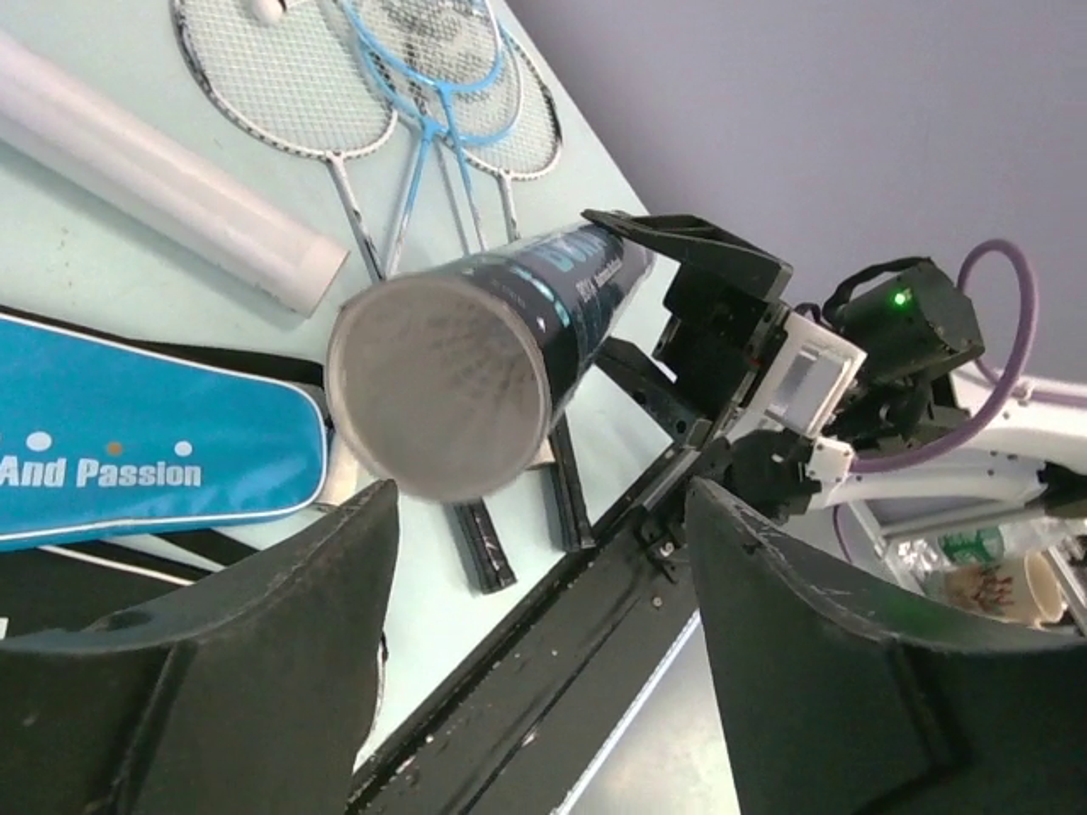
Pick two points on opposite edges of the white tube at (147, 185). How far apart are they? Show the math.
Real size ≈ 5.9 cm
Edges: (129, 214), (174, 143)
Size in the image = sqrt((174 - 129)^2 + (214 - 143)^2) = 84 px
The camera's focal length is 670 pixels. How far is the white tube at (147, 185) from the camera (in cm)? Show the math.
Depth = focal length * real size / size in the image = 670 * 5.9 / 84 = 47.1 cm
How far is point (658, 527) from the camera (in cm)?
68.1
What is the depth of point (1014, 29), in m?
0.626
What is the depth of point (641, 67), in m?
0.861
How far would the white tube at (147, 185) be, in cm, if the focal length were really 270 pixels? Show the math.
Depth = focal length * real size / size in the image = 270 * 5.9 / 84 = 19.0 cm
